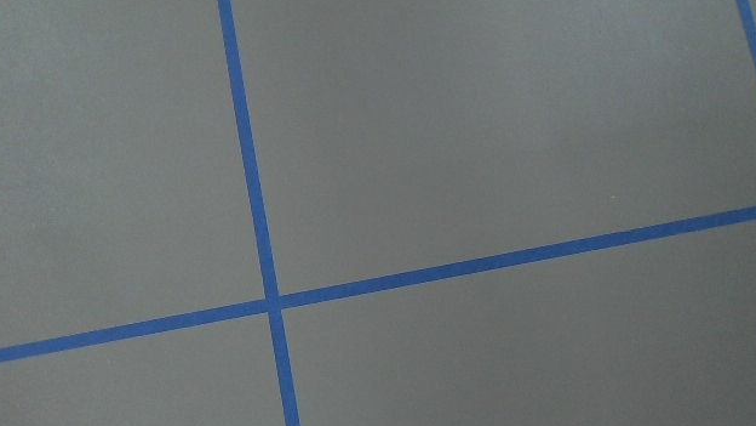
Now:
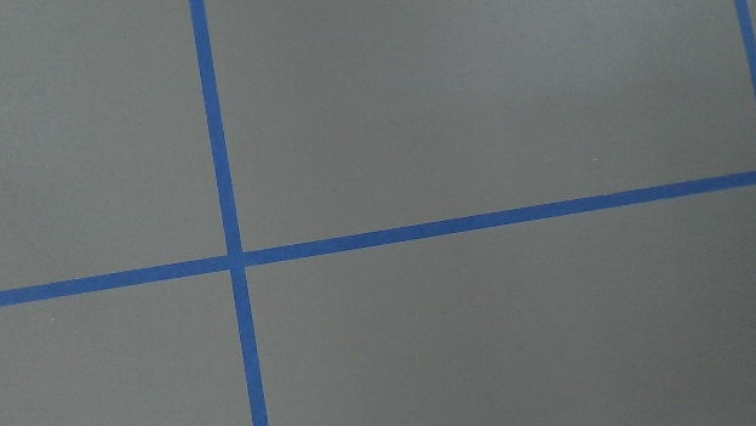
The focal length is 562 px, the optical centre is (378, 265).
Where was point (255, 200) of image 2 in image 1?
[289, 247]
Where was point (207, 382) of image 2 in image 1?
[249, 418]
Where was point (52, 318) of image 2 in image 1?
[108, 360]
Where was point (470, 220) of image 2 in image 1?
[493, 259]
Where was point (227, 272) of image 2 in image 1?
[265, 314]
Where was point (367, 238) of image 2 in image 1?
[395, 279]
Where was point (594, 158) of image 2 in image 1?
[612, 196]
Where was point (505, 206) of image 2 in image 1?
[527, 246]
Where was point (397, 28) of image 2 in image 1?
[419, 81]
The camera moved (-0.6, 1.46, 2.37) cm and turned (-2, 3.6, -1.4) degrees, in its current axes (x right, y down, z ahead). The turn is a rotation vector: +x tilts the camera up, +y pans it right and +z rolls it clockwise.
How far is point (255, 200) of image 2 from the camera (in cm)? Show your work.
Match in image 1: (289, 247)
Lens distortion: small
Without the rotation = (289, 247) rotated by (2, -3.6, 1.4) degrees = (253, 224)
Shift in y = 224 − 200 = 24 px
Pixels from centre = 224 − 265 = -41 px
Depth = (focal length × move down − pixels from centre × move ahead) ÷ shift = (562 × 1.46 − (-41) × 2.37) ÷ 24 = (820.52 − (-97.17)) ÷ 24 = 917.69 ÷ 24 = 38.2 cm
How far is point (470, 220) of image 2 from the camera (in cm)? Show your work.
Match in image 1: (493, 259)
Lens distortion: small
Without the rotation = (493, 259) rotated by (2, -3.6, 1.4) degrees = (457, 242)
Shift in y = 242 − 220 = 22 px
Pixels from centre = 242 − 265 = -23 px
Depth = (focal length × move down − pixels from centre × move ahead) ÷ shift = (562 × 1.46 − (-23) × 2.37) ÷ 22 = (820.52 − (-54.51)) ÷ 22 = 875.03 ÷ 22 = 39.8 cm
